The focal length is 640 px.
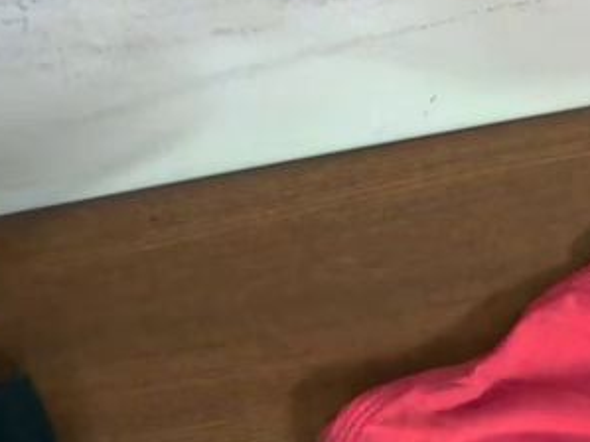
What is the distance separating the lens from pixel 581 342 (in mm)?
267

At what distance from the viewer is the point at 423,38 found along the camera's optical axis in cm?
24.5

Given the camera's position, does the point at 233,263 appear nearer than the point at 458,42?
No

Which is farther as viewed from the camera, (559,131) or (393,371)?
(559,131)

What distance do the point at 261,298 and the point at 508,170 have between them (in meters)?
0.14

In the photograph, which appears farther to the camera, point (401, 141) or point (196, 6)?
point (401, 141)

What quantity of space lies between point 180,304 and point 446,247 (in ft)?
0.42

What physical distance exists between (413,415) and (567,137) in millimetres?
159

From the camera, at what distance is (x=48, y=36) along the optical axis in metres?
0.22

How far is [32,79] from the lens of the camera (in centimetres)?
23.6

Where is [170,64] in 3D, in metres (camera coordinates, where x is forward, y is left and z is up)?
(0.239, 0.043, 0.055)

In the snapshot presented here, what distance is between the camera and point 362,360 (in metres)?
0.29

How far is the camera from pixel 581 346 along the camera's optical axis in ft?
0.87

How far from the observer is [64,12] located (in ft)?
0.69

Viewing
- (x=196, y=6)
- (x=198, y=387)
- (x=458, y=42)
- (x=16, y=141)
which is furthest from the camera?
(x=198, y=387)

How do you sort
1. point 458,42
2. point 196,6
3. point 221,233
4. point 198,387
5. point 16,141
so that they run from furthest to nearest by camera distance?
point 221,233
point 198,387
point 16,141
point 458,42
point 196,6

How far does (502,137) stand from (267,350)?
15.5 centimetres

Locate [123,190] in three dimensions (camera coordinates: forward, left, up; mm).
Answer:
(328, 82, 14)

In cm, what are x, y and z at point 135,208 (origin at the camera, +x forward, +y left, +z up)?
(32.5, 7.6, 0.6)

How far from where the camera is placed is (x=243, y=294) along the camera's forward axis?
304 mm

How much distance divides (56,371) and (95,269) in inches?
1.95

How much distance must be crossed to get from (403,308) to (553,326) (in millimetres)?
68

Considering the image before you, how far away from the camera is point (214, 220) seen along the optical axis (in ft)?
1.04
